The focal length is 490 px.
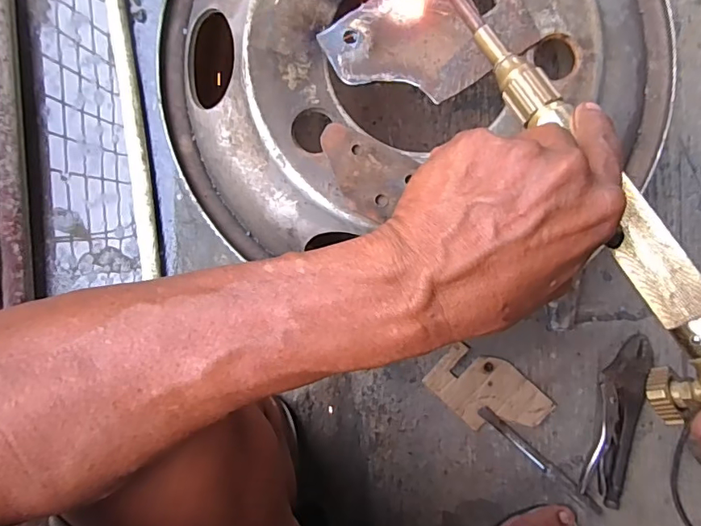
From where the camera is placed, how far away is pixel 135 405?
186 mm

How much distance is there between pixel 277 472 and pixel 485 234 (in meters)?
0.21

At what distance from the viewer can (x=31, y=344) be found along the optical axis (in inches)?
7.33

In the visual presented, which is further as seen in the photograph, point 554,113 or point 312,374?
point 554,113

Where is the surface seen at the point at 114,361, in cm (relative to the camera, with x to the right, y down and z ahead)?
(-9.0, 3.8, 18.6)

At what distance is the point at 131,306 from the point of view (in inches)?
7.61

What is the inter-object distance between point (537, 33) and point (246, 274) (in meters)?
0.31

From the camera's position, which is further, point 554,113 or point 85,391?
point 554,113

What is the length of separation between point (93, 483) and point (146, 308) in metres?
0.07

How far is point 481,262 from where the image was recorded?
19.6 centimetres

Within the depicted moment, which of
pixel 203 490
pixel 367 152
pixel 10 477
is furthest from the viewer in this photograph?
pixel 367 152

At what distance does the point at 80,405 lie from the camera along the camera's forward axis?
18.1 cm

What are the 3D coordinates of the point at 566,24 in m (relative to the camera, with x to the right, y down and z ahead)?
(0.168, -0.185, 0.377)

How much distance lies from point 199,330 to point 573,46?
1.174 ft

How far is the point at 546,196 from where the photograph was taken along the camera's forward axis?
192mm

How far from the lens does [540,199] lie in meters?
0.19

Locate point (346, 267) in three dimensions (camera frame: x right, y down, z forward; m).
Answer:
(-0.002, 0.002, 0.202)

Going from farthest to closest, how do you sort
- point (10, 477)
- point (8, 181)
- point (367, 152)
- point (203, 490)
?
point (8, 181), point (367, 152), point (203, 490), point (10, 477)

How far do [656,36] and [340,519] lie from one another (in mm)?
620

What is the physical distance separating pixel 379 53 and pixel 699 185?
0.47 m

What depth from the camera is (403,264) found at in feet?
0.65

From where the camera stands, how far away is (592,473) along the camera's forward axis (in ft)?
2.01

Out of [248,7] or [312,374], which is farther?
[248,7]
